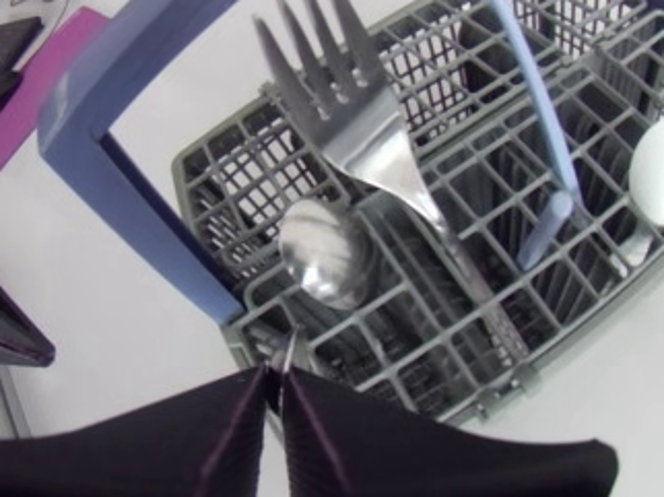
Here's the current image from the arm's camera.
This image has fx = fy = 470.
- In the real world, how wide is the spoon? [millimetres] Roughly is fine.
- 23 millimetres.
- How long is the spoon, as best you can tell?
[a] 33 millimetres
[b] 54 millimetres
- a
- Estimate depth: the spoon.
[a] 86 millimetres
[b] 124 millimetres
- b
